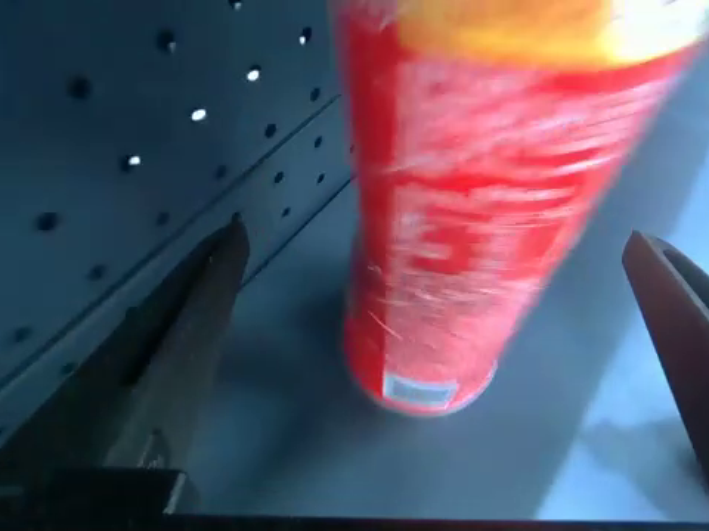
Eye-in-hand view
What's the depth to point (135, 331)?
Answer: 0.092 m, roughly.
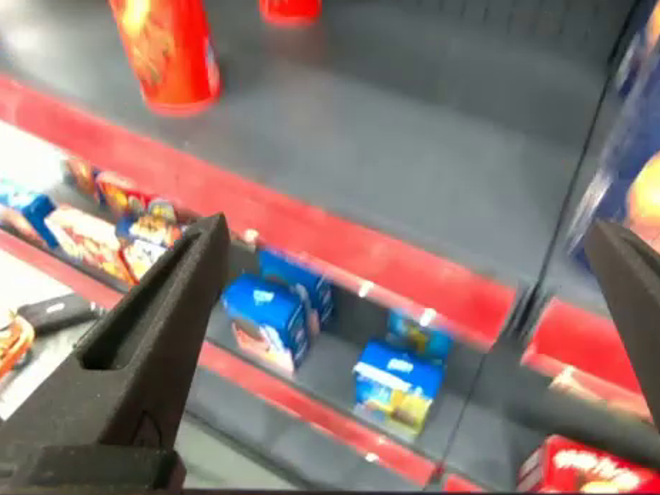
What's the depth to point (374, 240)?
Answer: 0.305 m, roughly.
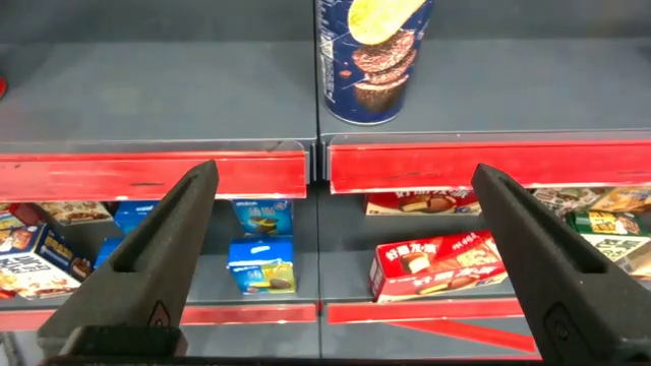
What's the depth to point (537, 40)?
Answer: 0.319 m, roughly.
